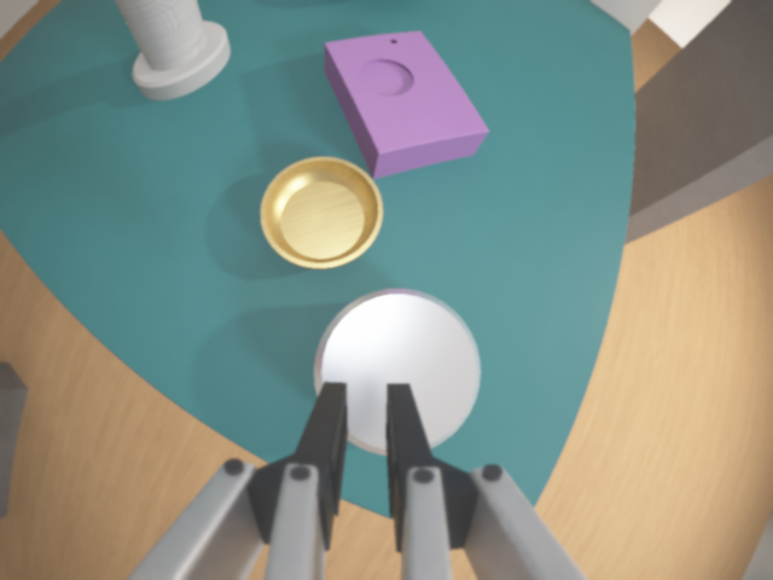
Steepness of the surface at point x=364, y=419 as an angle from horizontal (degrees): 0°
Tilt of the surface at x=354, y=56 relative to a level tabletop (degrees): 0°
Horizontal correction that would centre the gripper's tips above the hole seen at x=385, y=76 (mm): 202 mm
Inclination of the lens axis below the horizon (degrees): 76°
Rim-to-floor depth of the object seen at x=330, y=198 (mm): 15 mm
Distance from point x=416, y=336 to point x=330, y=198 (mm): 103 mm
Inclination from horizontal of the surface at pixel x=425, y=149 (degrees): 89°
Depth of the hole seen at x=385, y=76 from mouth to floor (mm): 3 mm
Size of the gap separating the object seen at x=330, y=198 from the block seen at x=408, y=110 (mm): 9 mm
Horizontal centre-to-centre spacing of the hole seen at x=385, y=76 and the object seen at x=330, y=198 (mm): 105 mm
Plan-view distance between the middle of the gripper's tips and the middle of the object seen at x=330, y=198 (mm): 104 mm
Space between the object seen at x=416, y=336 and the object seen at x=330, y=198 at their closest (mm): 23 mm
